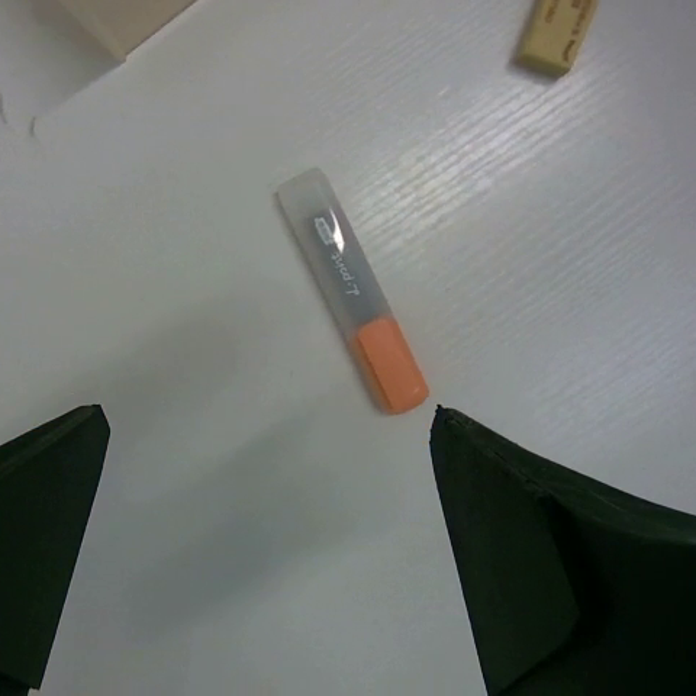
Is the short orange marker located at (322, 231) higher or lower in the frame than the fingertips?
Higher.
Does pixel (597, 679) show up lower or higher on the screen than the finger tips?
Lower.
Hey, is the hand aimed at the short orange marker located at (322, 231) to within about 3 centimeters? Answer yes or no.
No.
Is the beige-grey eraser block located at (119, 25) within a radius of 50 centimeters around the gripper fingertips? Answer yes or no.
Yes.
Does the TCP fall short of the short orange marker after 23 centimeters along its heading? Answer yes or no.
No.
